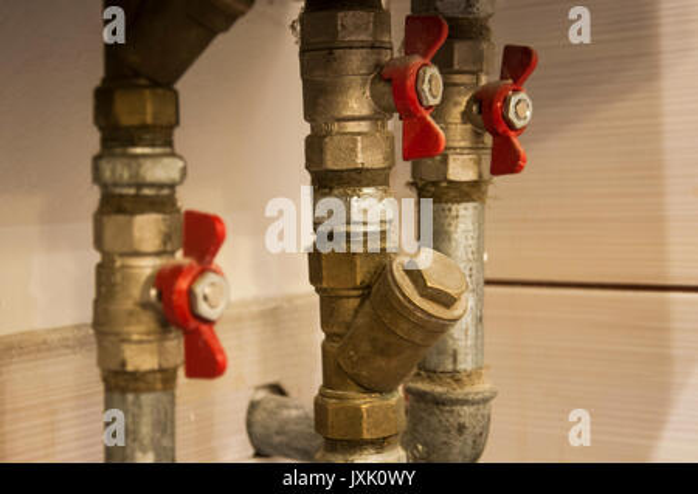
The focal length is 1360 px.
Taking its longest dimension, the red valve handle near (179, 295) measures about 5.0 centimetres.
From the image, the width of the vertical pipe near (145, 426) is estimated at 2.1 centimetres.
Along its longest axis, the hex nut near (345, 30) measures 2.7 centimetres.
The picture puts the hex nut near (345, 30) at a depth of 40.8 centimetres.
